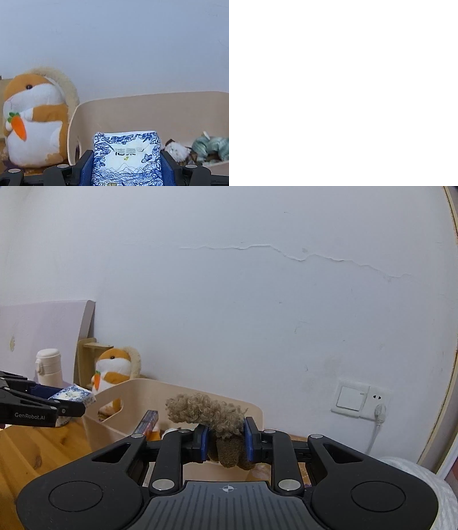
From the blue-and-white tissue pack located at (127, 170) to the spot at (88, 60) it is 390 millimeters.
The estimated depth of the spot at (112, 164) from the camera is 139 millimeters.
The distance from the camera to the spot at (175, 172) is 105 millimeters.
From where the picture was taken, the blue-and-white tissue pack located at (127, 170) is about 134 millimeters away.
